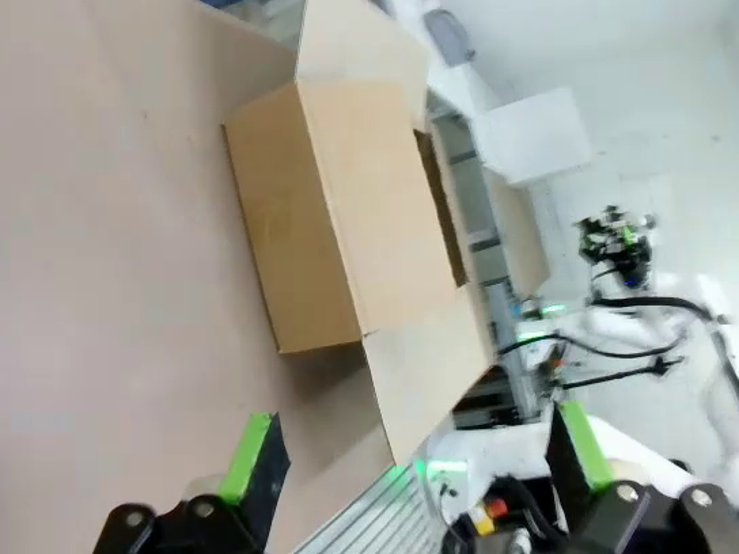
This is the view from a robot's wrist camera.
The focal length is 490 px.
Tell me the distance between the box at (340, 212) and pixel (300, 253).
0.05 m
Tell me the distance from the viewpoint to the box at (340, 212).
0.44 m
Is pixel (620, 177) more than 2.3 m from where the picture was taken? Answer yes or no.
Yes
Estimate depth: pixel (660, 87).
2.88 m
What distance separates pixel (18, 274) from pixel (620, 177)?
3.52 m
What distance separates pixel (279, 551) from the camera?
0.41 m
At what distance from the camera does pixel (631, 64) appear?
2.96 m
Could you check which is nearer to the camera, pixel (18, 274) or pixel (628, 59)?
Pixel (18, 274)
